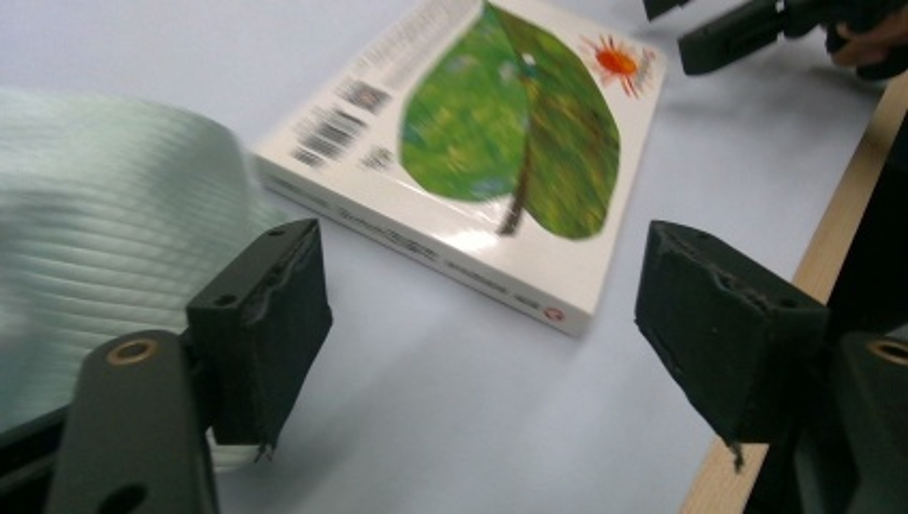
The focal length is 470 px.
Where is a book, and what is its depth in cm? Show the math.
Pixel: (461, 146)
Opposite edges: (350, 63), (626, 199)
Size in pixels = √((626 − 350)² + (199 − 63)²) = 308 px
Actual size ≈ 12.4 cm
Distance from the camera = focal length × actual size ÷ size in pixels = 470 × 12.4 ÷ 308 = 18.9 cm
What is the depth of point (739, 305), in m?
0.074
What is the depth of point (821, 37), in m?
0.297
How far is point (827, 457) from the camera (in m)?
0.064
